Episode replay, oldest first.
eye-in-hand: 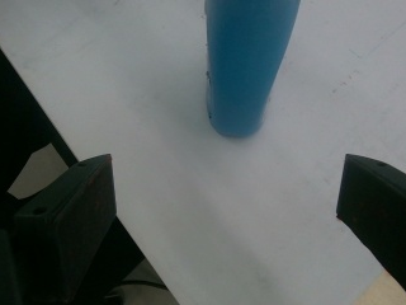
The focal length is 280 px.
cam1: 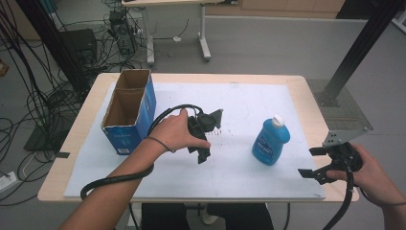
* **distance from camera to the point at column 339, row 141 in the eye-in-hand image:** 0.28 m
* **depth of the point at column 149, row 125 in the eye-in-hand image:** 0.30 m
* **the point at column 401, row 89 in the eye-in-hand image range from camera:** 0.29 m
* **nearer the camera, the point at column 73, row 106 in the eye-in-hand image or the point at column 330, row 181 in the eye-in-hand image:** The point at column 330, row 181 in the eye-in-hand image
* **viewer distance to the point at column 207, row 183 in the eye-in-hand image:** 0.27 m
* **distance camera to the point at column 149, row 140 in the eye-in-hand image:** 0.29 m
